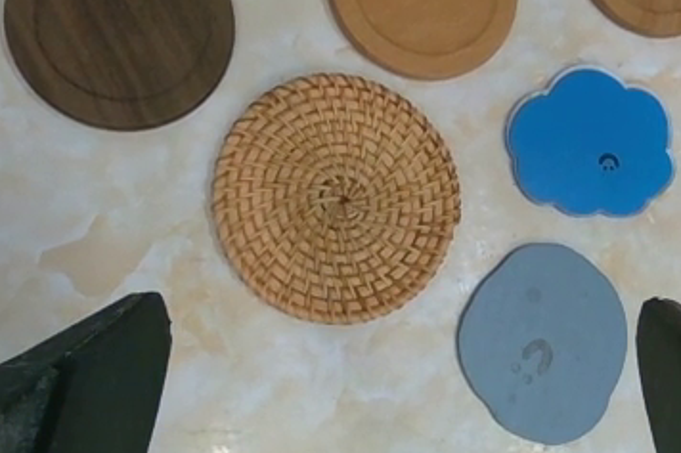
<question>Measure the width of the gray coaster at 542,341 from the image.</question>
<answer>8.2cm</answer>
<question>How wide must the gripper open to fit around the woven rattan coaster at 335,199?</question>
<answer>10.6cm</answer>
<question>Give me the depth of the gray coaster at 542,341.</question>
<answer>37.6cm</answer>
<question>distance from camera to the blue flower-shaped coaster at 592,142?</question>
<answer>39.4cm</answer>
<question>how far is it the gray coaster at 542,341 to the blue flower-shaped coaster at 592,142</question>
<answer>9.7cm</answer>
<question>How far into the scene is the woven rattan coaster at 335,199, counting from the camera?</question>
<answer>35.4cm</answer>
